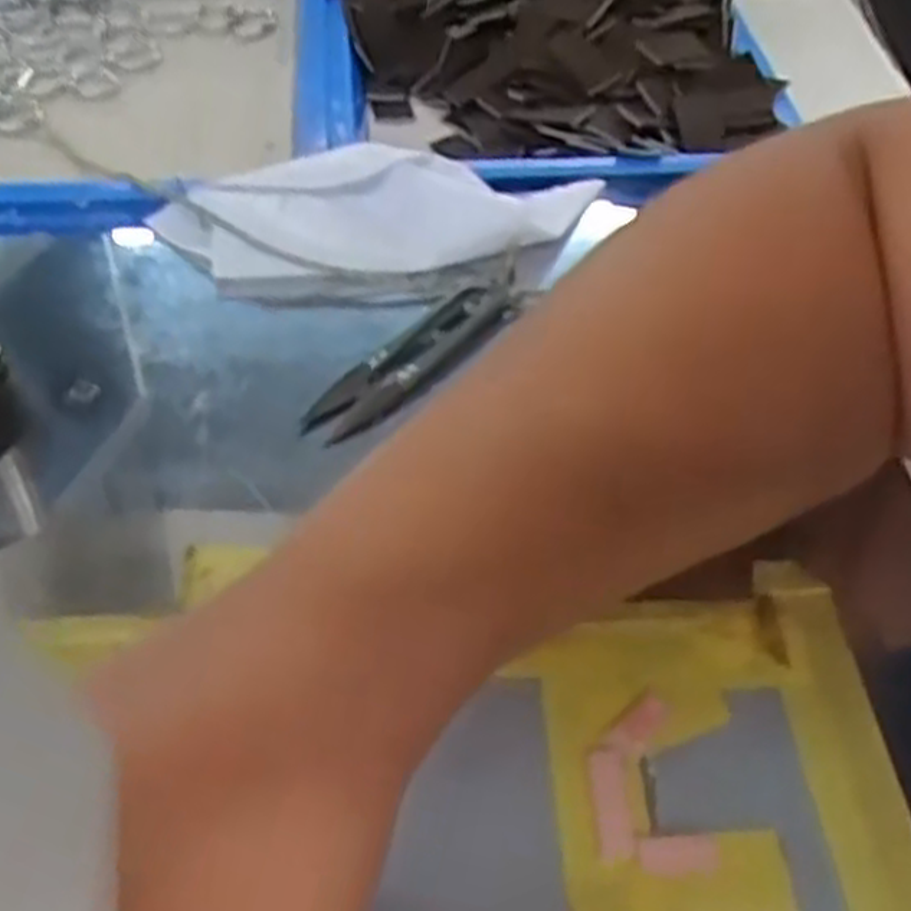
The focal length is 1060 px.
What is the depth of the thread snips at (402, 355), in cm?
41.2
